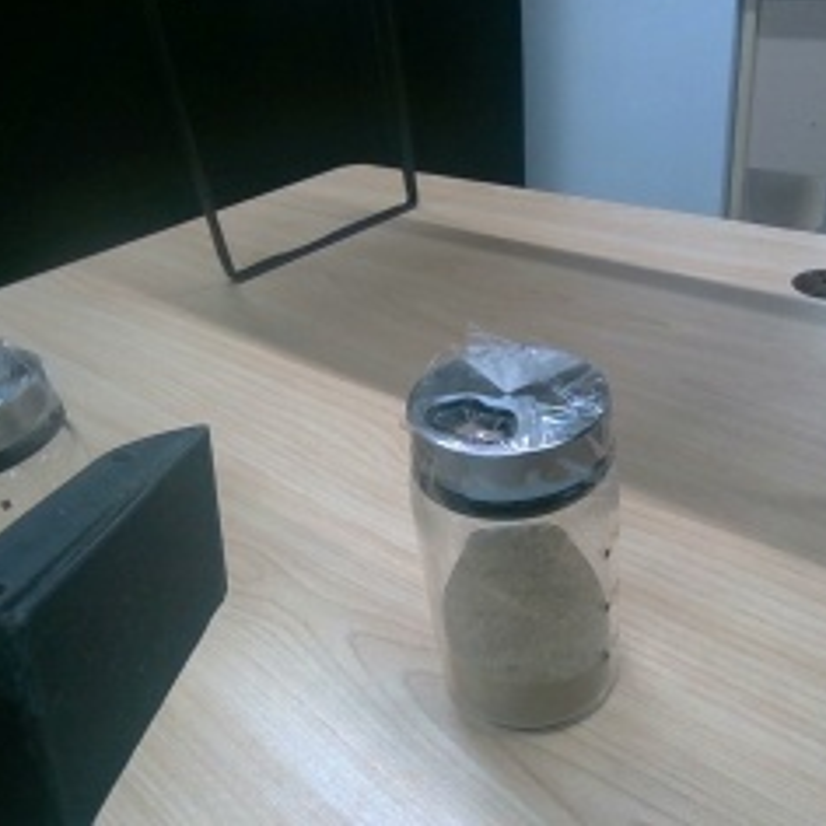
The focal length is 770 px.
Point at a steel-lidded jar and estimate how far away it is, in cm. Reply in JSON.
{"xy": [512, 533], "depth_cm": 22.7}
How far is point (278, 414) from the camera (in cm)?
47.0
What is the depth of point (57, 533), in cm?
6.9
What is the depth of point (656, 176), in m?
1.885
